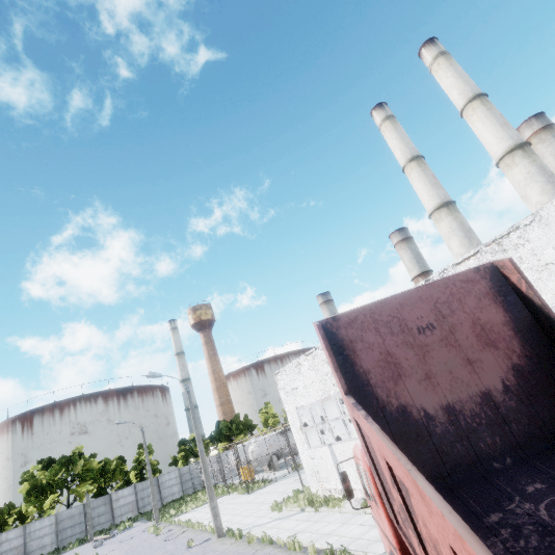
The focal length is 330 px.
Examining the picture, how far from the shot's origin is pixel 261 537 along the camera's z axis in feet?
49.5

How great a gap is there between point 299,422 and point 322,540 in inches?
319

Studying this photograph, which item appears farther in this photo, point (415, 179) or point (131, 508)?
point (131, 508)

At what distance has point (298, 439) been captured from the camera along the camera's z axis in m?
21.1

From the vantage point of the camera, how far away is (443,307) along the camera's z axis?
16.8ft

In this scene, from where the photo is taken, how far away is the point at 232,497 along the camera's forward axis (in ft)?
101

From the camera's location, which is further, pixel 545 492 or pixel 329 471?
pixel 329 471

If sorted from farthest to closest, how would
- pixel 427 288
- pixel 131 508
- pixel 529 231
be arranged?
1. pixel 131 508
2. pixel 529 231
3. pixel 427 288

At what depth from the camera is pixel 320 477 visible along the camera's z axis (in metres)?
19.5

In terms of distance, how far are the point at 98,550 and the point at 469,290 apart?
37512 mm

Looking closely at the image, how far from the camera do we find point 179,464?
49015mm

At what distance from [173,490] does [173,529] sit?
21177 mm

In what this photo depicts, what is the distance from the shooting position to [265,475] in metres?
38.0

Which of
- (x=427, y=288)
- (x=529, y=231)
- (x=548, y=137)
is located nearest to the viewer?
(x=427, y=288)

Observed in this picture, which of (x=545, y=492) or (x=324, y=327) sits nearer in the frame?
(x=545, y=492)

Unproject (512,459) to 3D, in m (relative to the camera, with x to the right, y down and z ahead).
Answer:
(2.92, 2.28, 4.10)

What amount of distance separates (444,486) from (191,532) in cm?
2498

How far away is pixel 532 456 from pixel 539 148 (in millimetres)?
81830

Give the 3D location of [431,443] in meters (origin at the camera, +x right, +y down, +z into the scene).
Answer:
(2.01, 2.18, 4.29)

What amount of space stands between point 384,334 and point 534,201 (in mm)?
29061

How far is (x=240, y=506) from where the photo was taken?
2524 centimetres

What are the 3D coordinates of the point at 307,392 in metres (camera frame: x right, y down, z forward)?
(1.81, 7.15, 20.23)

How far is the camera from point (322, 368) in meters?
19.0
